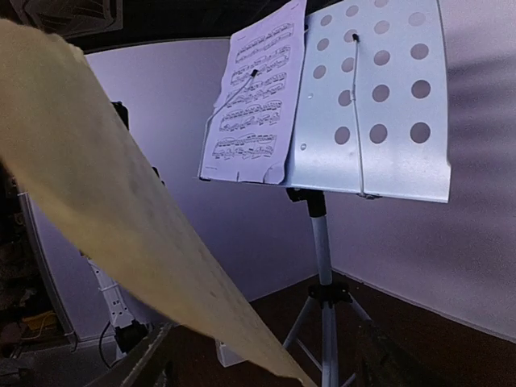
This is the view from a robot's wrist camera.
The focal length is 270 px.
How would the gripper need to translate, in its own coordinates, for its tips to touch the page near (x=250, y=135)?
left 2.0 cm, up 0.6 cm, forward 32.5 cm
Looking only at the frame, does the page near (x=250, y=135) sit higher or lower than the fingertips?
higher
